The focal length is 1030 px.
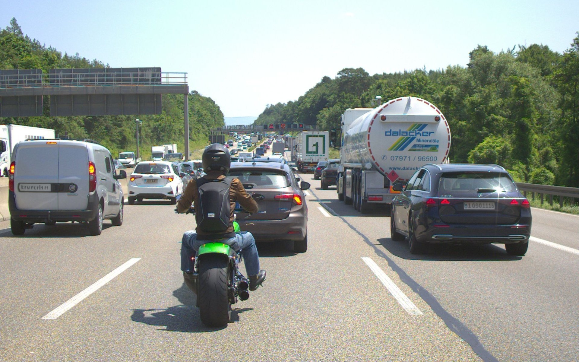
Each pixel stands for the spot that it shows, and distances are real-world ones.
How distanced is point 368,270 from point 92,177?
7398mm

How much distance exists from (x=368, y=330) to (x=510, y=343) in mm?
1297

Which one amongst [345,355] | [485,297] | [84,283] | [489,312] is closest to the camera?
[345,355]

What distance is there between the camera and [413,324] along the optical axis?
9.68 meters

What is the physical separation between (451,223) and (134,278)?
16.5 ft

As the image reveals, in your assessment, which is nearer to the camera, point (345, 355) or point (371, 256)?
point (345, 355)

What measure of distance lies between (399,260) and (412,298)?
15.2ft

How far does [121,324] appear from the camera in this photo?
9.43 meters

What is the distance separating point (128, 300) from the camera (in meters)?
11.2

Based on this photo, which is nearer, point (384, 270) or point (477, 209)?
point (384, 270)

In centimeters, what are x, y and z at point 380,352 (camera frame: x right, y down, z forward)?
(74, 138, 818)

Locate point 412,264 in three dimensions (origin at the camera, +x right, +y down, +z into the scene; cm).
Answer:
(185, 127, 1524)

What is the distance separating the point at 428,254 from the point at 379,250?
1.38m

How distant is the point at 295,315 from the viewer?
395 inches

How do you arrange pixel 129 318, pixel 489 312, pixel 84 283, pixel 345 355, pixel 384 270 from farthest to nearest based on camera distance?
pixel 384 270 → pixel 84 283 → pixel 489 312 → pixel 129 318 → pixel 345 355

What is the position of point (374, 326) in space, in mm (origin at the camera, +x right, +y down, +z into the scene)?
(790, 1352, 9423)

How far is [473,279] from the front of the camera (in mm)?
13417

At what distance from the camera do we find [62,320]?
32.1 ft

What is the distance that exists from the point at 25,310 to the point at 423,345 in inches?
163

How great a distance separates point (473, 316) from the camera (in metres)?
10.2

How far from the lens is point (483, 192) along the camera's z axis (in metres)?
15.5

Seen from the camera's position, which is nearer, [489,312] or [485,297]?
[489,312]

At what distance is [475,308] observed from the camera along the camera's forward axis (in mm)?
10903
